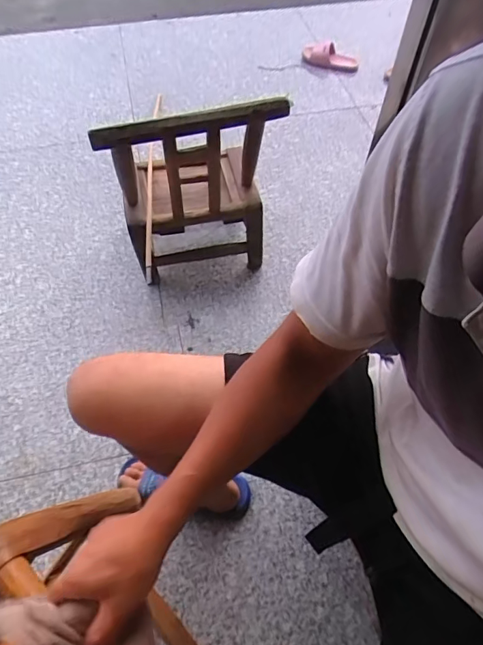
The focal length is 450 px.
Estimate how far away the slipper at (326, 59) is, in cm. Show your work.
Opposite edges: (301, 54), (358, 63)
Actual size across the view ≈ 20.7 cm
Apparent size = √((358 - 301)² + (63 - 54)²) = 58 px
Distance = focal length × actual size / apparent size = 450 × 20.7 / 58 = 160.6 cm
